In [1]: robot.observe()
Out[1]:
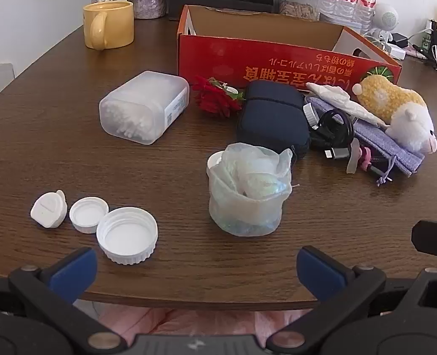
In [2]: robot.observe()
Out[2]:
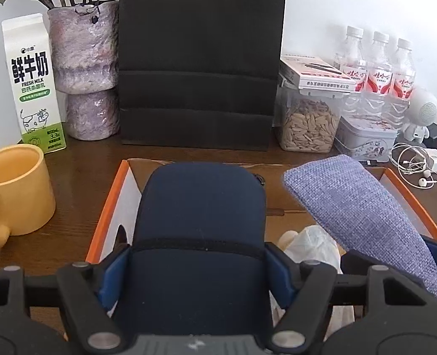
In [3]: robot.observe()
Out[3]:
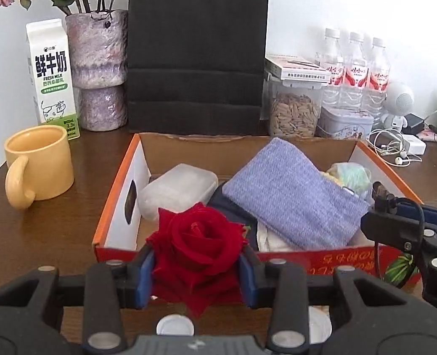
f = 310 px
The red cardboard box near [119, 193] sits 29.5 cm from the camera.
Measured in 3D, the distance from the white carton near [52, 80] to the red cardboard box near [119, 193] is 33.7 cm.
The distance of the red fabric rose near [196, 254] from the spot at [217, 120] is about 49.4 cm.
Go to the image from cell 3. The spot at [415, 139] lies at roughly 60.8 cm from the camera.
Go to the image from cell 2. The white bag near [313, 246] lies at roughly 25.3 cm from the camera.
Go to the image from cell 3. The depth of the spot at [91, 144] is 54.9 cm.
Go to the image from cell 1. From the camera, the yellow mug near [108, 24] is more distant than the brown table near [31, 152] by 20.3 cm.
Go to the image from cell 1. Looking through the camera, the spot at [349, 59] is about 38.3 cm away.
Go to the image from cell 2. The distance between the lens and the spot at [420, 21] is 50.9 cm.
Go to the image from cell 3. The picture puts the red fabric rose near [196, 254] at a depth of 12.3 cm.
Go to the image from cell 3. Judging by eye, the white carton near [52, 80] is 48.9 cm from the camera.
